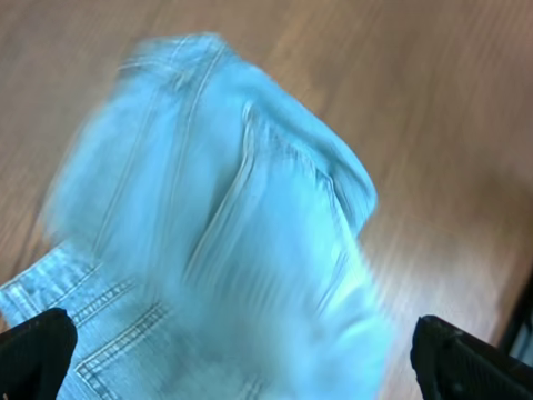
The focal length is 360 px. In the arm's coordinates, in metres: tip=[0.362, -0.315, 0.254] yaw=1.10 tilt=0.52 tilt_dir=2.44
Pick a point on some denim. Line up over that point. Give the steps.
Denim: at (203, 272)
Where the gripper would land: (207, 247)
Gap right in the image ~ -0.004 m
Gap up in the image ~ -0.023 m
Image right, in the arm's axes = (cos(yaw), sin(yaw)) = (cos(1.10), sin(1.10)) = (0.454, 0.891)
Image up, in the arm's axes = (-sin(yaw), cos(yaw)) = (-0.891, 0.454)
Move = gap right * image right + gap up * image up = -0.004 * (0.454, 0.891) + (-0.023) * (-0.891, 0.454) = (0.019, -0.014) m
New position = tip + move = (0.362, -0.315) + (0.019, -0.014) = (0.381, -0.329) m
Length of the move = sqrt(0.019**2 + (-0.014)**2) = 0.024 m
Lined up already (within 0.02 m)? 0.024 >= 0.02, so no
